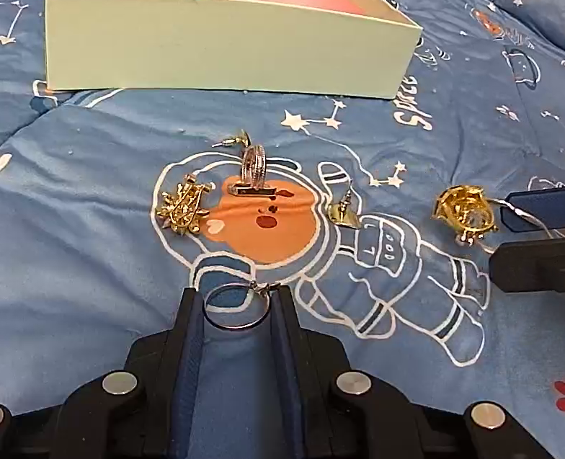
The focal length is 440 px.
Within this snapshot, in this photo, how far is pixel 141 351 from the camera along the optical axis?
0.095 metres

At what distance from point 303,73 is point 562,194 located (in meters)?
0.146

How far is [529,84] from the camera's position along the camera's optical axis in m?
0.369

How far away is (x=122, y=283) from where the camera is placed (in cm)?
12.0

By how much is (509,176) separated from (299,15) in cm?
15.3

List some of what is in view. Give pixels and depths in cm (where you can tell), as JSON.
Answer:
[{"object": "small silver hoop", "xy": [234, 326]}, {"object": "gold starburst earring", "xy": [184, 206], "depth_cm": 14.8}, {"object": "charm", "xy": [461, 213], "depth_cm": 16.5}, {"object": "silver ring", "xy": [254, 163]}]

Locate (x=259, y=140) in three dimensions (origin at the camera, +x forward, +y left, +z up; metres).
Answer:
(0.193, 0.010, 0.039)

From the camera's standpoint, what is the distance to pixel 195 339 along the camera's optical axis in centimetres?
10.5

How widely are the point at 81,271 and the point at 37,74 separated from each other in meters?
0.126

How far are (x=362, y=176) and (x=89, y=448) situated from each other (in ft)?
0.528

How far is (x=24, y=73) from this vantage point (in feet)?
0.592

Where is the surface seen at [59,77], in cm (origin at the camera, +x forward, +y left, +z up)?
(17.8, 10.3, 7.0)

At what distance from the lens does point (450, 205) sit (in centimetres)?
16.7

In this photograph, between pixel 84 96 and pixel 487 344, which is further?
pixel 84 96

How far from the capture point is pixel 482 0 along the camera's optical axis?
0.526m

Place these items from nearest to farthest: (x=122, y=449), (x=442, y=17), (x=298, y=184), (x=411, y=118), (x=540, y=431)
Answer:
(x=122, y=449)
(x=540, y=431)
(x=298, y=184)
(x=411, y=118)
(x=442, y=17)

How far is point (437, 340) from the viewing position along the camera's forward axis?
0.134 meters

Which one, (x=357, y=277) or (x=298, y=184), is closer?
(x=357, y=277)
